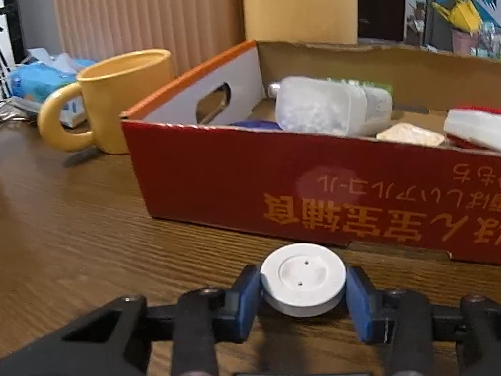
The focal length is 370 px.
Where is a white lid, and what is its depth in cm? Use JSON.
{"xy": [303, 278], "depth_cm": 14.8}
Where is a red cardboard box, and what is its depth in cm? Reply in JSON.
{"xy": [474, 205], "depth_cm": 16.2}
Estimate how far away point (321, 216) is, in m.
0.189
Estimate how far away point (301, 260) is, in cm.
15.3
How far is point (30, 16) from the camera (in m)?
2.820
